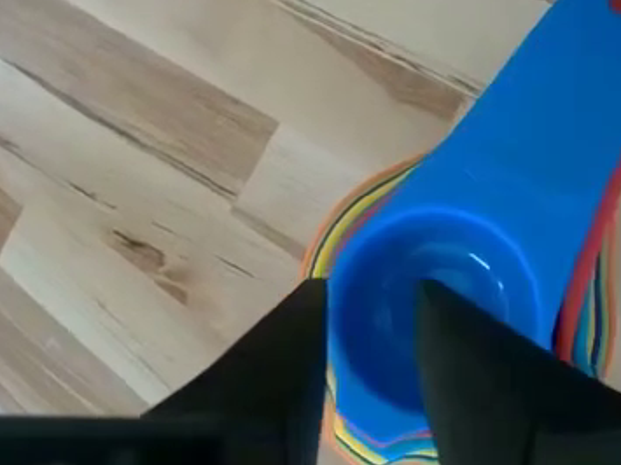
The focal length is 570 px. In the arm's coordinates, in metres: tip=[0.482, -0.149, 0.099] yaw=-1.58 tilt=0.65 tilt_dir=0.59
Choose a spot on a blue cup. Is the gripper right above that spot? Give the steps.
Blue cup: at (455, 263)
Where the gripper would land: (468, 306)
Error right in the picture ≈ 0.008 m (measured parallel to the ground, though from here the point appears left of the landing spot)
Error up in the picture ≈ 0.011 m
Picture right, in the arm's axes = (cos(yaw), sin(yaw)) = (cos(-1.58), sin(-1.58)) = (-0.009, -1.000)
Picture up, in the arm's axes = (-sin(yaw), cos(yaw)) = (1.000, -0.009)
Move = error right * picture right + error up * picture up = 0.008 * (-0.009, -1.000) + 0.011 * (1.000, -0.009) = (0.011, -0.008) m
New position = tip + move = (0.482, -0.149) + (0.011, -0.008) = (0.493, -0.157) m
Distance to move = sqrt(0.011^2 + (-0.008)^2) = 0.014 m
Lined up (within 0.02 m)? 0.014 < 0.02, so yes
